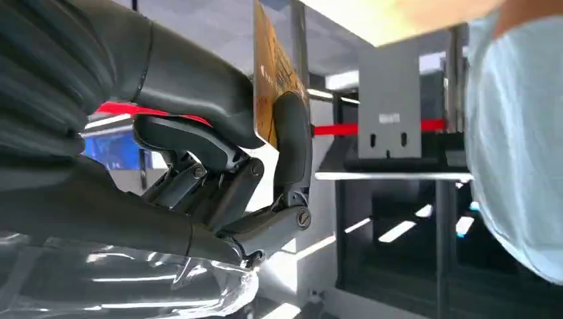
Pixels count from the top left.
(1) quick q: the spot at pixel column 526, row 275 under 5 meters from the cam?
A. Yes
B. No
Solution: A. Yes
